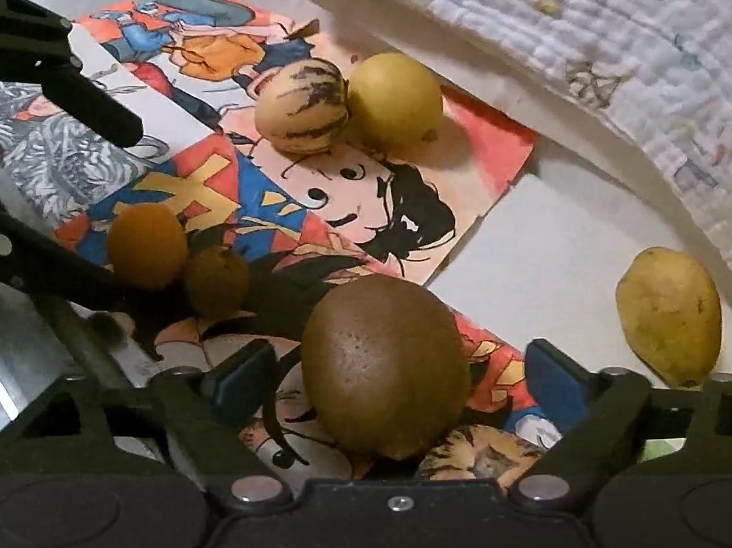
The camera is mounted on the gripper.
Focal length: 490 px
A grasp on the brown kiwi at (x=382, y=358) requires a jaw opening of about 5.3 centimeters.
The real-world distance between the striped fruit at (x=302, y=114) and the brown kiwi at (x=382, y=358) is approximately 14.6 centimeters.
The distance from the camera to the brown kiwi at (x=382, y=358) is 14.4 centimeters.
